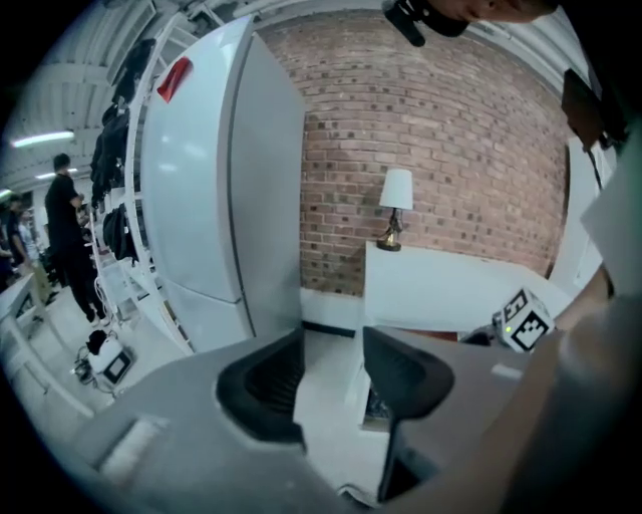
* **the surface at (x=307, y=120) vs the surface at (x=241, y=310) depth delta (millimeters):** 281
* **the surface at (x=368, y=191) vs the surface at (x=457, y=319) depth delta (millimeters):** 466
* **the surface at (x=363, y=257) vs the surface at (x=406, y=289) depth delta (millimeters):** 478
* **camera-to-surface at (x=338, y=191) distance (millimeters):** 788
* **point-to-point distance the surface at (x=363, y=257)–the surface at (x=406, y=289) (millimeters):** 485
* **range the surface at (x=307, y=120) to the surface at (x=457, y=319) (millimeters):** 1081
